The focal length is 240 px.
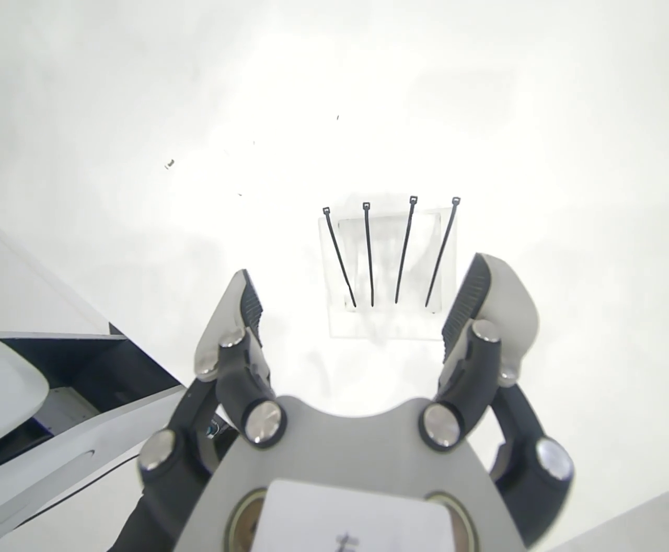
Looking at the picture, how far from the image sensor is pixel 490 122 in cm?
17.2

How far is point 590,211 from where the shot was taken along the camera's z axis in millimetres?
170

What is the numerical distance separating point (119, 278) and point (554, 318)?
429 mm

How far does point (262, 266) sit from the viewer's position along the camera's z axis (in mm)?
226

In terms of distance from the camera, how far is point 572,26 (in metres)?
0.154

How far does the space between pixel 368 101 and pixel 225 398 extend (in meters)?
0.208

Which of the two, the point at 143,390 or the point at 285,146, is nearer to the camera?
the point at 285,146

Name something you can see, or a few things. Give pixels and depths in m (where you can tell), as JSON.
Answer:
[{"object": "clear square sheet", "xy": [387, 326]}, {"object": "white worktop", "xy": [158, 78], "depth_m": 0.209}]

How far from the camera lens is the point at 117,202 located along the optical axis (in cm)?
24.1

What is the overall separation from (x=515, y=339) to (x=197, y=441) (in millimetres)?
105

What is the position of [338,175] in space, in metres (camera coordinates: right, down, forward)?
(-0.014, -0.070, 0.198)

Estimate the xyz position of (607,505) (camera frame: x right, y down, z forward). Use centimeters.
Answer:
(22.8, 22.4, 20.6)

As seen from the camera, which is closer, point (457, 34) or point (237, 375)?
point (237, 375)

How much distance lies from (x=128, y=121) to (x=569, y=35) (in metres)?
0.366

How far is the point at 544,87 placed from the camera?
0.533 feet

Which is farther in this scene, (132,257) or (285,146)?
(132,257)

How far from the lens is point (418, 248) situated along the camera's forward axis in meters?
0.197

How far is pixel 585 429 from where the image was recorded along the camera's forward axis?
19.9 centimetres
